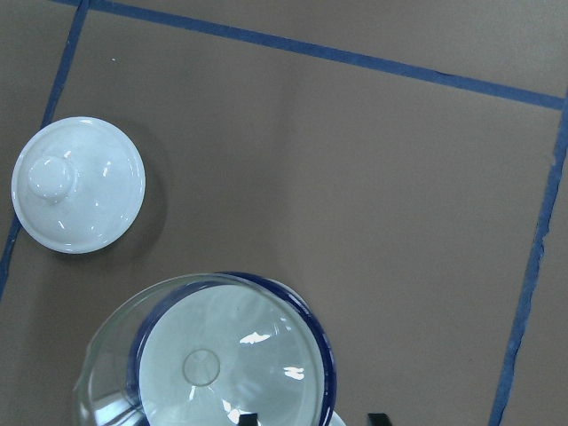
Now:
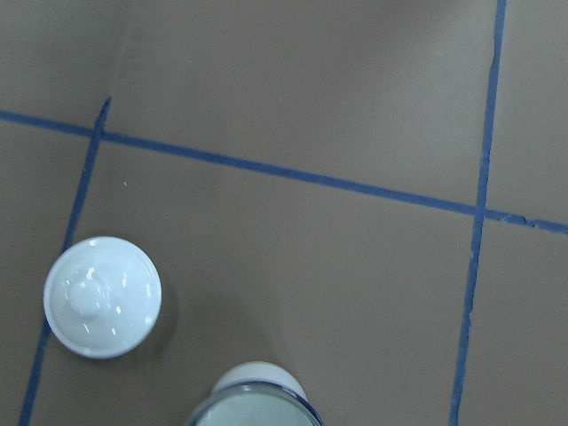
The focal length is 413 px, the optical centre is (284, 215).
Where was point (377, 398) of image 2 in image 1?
[408, 335]
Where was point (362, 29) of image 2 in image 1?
out of view
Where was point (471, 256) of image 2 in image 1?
[553, 161]
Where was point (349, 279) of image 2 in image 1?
[381, 184]
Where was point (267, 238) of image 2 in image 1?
[279, 128]
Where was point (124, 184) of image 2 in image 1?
[110, 57]
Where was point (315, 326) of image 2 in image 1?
[333, 240]
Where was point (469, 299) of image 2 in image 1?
[545, 219]
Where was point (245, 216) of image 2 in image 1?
[253, 99]
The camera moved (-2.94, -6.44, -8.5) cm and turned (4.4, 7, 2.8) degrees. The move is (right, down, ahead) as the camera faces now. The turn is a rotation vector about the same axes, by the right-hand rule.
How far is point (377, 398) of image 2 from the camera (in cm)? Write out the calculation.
Match in image 1: (408, 335)
Lens distortion: small
Without the rotation = (408, 335) rotated by (-4.4, -7, -2.8) degrees = (363, 361)
Shift in y = 361 - 398 = -37 px
Pixels from centre = 361 - 215 = 146 px
Depth = (focal length * move down - pixels from centre * move ahead) / shift = (413 * (-6.44) - 146 * (-8.5)) / (-37) = (-2659.72 - (-1241)) / (-37) = -1418.72 / (-37) = 38.3 cm
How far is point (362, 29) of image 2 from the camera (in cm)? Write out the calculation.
Match in image 1: out of view, so can't triangulate
Estimated depth ~ 44.6 cm
